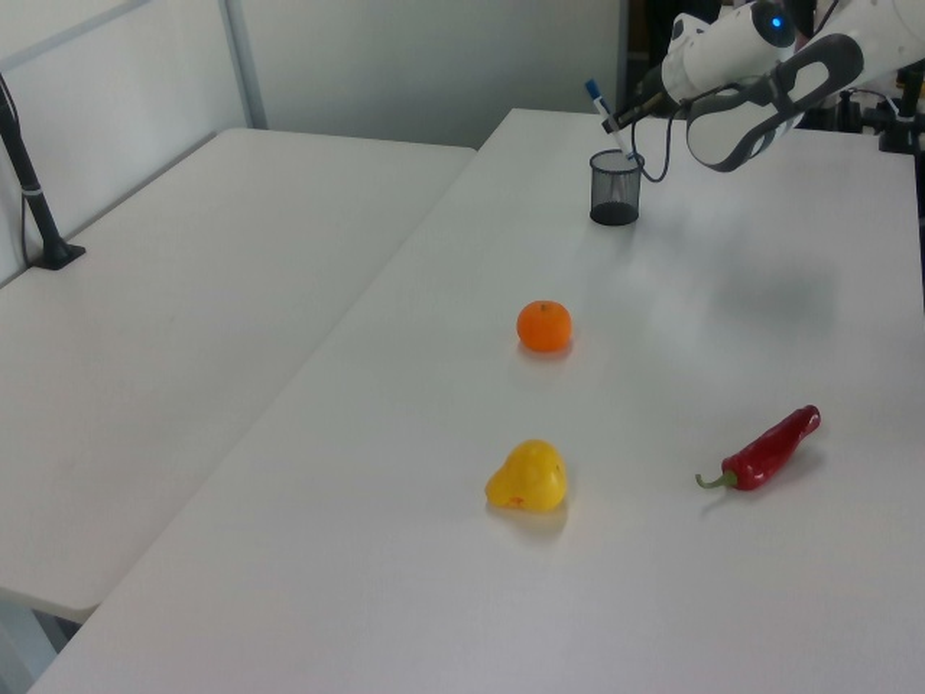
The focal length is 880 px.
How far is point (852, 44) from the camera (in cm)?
98.4
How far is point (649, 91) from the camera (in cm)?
129.8
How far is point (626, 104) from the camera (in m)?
1.37
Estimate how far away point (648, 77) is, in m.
1.30
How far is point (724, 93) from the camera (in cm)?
115.3
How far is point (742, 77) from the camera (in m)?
1.18
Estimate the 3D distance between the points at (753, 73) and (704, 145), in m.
0.12
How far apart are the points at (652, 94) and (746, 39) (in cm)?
19.2
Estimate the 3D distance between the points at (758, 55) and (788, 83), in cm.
11.0
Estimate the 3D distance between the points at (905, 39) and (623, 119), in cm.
44.6
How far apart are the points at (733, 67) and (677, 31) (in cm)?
14.5
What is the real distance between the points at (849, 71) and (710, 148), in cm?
19.5
